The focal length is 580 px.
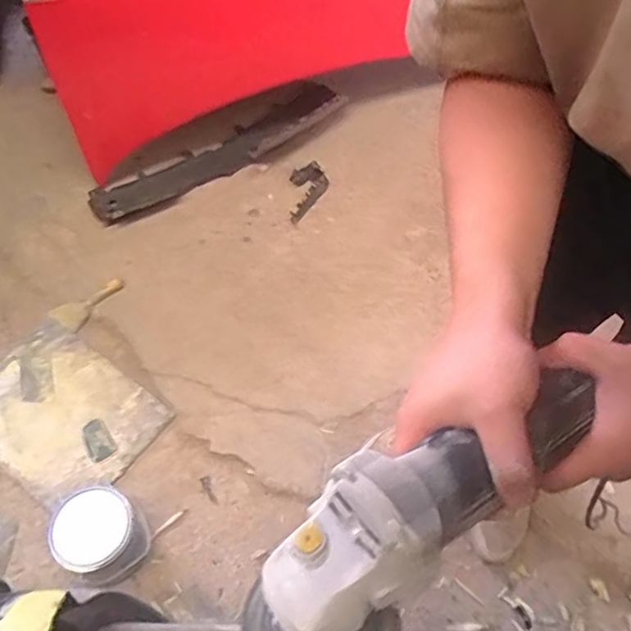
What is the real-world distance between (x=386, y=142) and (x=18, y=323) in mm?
1260

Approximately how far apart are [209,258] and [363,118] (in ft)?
2.555

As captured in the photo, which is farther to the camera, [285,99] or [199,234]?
[285,99]

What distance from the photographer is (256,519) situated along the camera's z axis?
4.415ft

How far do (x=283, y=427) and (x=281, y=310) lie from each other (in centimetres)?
32.2

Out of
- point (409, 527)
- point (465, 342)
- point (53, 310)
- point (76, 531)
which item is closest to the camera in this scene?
point (409, 527)

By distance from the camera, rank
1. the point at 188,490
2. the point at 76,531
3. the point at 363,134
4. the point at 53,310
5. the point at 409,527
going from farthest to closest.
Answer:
the point at 363,134 → the point at 53,310 → the point at 188,490 → the point at 76,531 → the point at 409,527

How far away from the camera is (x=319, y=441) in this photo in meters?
1.375

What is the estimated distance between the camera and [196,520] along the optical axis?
4.278ft

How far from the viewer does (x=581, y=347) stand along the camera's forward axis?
1.219 ft

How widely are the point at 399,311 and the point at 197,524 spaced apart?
0.731 metres

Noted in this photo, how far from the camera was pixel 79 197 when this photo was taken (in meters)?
1.723

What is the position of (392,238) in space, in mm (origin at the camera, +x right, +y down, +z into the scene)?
(228, -228, 1737)

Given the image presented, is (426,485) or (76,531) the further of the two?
(76,531)

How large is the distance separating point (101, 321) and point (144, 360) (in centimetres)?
16.5

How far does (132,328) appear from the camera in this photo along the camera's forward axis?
60.29 inches

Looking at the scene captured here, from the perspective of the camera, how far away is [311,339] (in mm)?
1499

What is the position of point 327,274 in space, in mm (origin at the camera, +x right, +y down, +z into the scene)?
(33, -113, 1629)

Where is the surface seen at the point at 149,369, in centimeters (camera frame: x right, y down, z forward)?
(-42.1, 13.6, 148.1)

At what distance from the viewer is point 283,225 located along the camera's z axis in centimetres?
168.6

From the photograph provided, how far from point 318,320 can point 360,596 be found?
124.9 centimetres

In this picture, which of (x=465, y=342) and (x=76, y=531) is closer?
(x=465, y=342)

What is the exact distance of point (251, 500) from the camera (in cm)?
136.0
